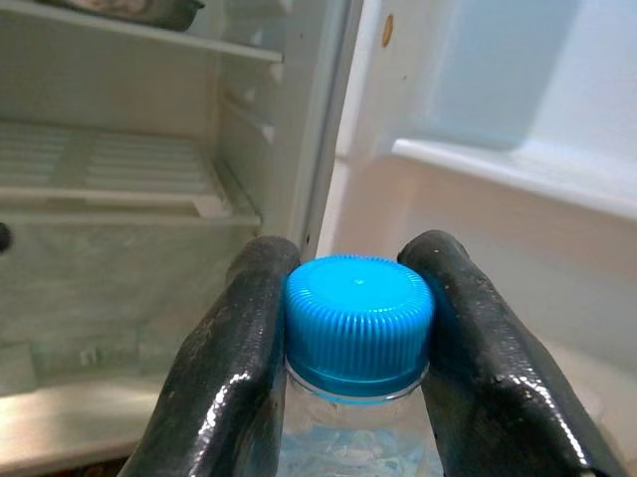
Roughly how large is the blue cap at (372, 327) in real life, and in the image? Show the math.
Physical size: about 2.5 cm
Opposite edges: (286, 324), (430, 330)
Size in pixels = sqrt((430 - 286)^2 + (330 - 324)^2) = 144 px
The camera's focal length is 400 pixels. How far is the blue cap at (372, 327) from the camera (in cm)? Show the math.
Depth = focal length * physical size / size in pixels = 400 * 2.5 / 144 = 6.9 cm
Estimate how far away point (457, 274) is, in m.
0.076
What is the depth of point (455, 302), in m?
0.070
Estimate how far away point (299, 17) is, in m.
0.355
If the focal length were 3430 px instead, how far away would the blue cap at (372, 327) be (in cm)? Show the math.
Depth = focal length * physical size / size in pixels = 3430 * 2.5 / 144 = 59.5 cm
